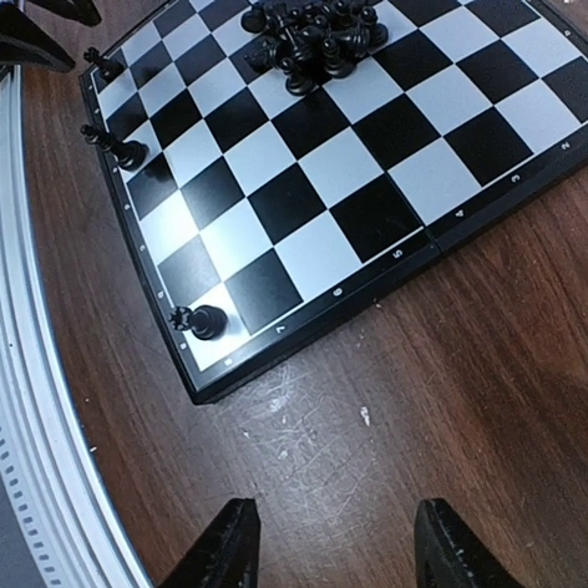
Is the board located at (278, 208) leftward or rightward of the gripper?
Going by the photo, left.
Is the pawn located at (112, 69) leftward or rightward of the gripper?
Going by the photo, left.
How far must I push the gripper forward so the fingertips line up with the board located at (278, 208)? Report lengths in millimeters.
Approx. 140 millimeters.
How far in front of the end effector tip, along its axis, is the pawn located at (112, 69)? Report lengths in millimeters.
Something like 233 millimeters.
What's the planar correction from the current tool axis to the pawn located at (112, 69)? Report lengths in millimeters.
You'd move 162 millimeters to the left and 138 millimeters up.
